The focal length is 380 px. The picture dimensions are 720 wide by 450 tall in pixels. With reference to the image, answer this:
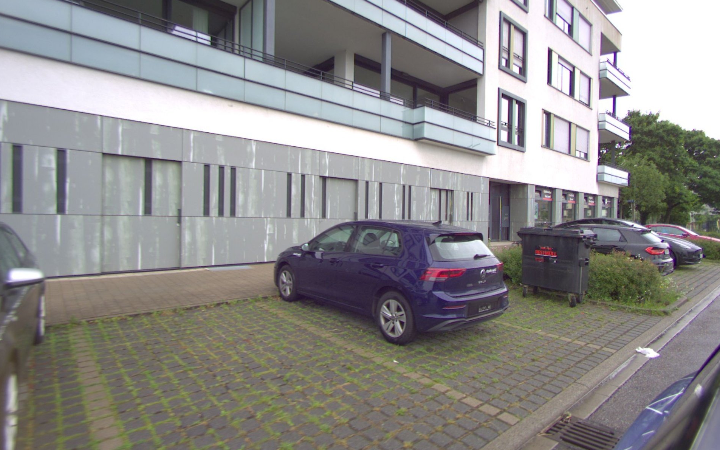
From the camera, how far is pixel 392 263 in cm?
471

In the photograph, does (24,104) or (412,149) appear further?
(412,149)

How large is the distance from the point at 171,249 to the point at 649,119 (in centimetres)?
5466

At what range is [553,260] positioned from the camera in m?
6.99

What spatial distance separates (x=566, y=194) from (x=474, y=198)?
11.0 meters

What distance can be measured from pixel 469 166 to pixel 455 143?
1.83m

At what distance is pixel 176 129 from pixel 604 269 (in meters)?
9.53

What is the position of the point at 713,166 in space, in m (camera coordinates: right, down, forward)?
(43.02, -6.81, 46.04)

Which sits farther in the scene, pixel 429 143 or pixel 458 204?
pixel 458 204

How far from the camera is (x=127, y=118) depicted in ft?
26.2

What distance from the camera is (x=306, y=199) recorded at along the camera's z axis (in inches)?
433

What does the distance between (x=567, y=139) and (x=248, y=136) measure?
21067 mm

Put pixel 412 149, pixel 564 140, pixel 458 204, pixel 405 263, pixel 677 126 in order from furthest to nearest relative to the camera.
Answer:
pixel 677 126
pixel 564 140
pixel 458 204
pixel 412 149
pixel 405 263

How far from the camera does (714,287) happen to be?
353 inches

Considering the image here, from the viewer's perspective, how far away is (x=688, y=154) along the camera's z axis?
146 feet

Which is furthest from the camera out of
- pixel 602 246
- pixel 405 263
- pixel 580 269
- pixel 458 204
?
pixel 458 204

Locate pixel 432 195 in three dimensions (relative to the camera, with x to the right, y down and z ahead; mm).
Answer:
(2894, -1147, 14989)

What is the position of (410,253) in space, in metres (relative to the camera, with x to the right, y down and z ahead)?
(0.62, 0.33, 4.59)

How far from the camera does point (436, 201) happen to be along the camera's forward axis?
1521 cm

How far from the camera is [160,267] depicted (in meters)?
8.64

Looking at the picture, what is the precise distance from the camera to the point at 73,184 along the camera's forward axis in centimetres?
744

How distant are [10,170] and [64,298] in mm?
2946

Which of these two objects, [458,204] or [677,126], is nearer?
[458,204]
